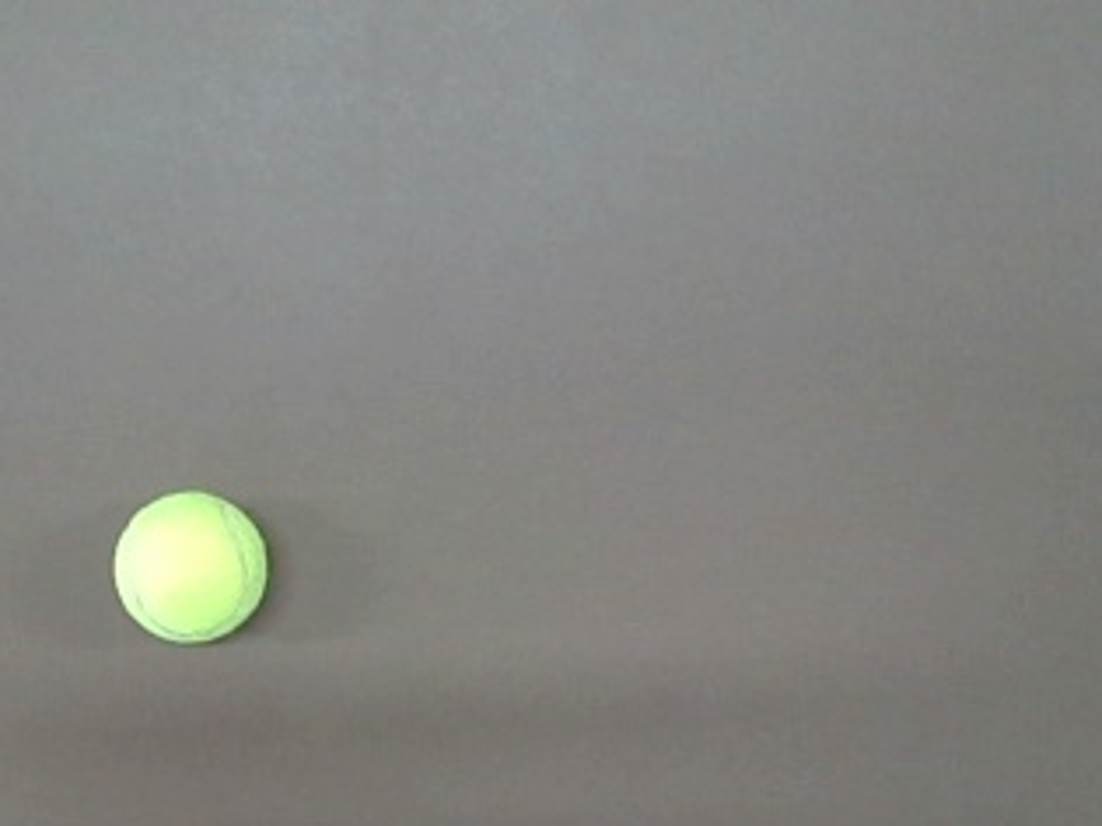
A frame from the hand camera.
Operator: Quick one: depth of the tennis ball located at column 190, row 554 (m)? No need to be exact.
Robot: around 0.58 meters
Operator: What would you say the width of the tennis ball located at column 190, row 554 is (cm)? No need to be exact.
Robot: around 6 centimeters
